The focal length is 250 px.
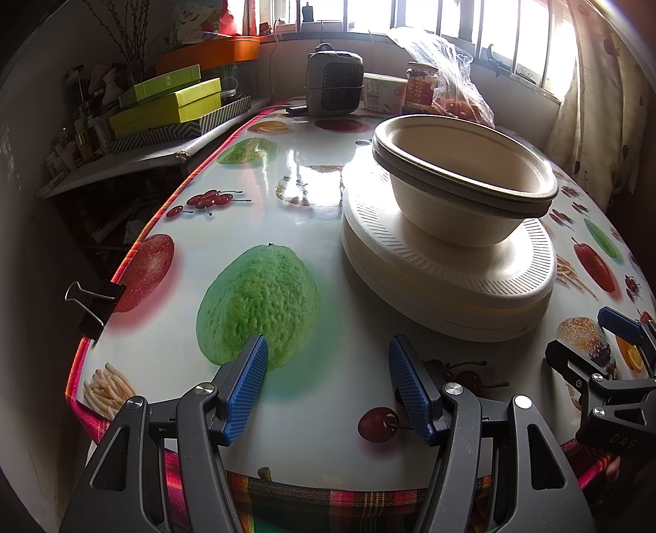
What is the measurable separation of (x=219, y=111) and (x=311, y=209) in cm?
40.9

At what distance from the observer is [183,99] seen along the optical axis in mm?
339

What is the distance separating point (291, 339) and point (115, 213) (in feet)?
2.90

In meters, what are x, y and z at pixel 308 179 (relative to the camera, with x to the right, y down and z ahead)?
(-0.018, -0.095, 0.239)

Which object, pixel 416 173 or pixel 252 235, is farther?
pixel 252 235

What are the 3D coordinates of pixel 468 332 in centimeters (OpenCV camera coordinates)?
(7.5, 3.0, 11.6)

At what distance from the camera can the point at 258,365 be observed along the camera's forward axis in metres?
0.10

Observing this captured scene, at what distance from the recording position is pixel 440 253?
0.15 m

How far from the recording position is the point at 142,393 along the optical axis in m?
0.10

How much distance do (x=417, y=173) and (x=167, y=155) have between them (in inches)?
16.54

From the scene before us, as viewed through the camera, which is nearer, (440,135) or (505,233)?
(505,233)

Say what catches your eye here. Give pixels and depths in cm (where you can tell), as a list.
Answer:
- counter (312, 172): 24.8 cm
- small dark fan (334, 82): 35.3 cm
- black binder clip (96, 304)

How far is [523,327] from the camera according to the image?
0.375 feet

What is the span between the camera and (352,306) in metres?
0.14

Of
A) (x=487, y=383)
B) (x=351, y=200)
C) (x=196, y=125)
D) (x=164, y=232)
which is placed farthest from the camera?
(x=196, y=125)

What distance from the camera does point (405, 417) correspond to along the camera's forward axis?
0.10m

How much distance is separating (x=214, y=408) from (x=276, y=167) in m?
0.25

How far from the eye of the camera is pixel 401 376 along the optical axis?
0.318 ft
